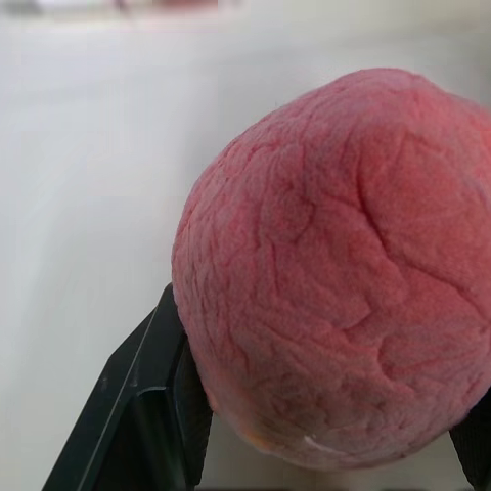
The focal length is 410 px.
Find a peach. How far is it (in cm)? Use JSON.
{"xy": [355, 266], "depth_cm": 5.4}
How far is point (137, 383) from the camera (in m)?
0.062
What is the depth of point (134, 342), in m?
0.069
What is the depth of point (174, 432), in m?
0.065
